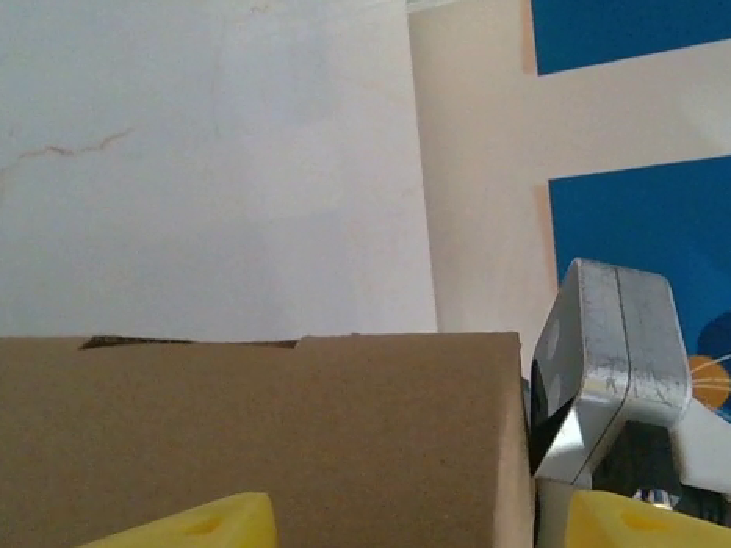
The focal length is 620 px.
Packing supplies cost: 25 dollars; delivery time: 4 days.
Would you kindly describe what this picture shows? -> A brown cardboard box sits next to a scuffed silver-grey object, with yellow gripper fingers at the bottom edge and white and blue rectangular areas behind.
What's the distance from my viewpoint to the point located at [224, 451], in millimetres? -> About 140 mm
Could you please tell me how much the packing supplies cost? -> 25 dollars
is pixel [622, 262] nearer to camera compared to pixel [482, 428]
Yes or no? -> No
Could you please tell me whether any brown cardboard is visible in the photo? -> Yes, there is.
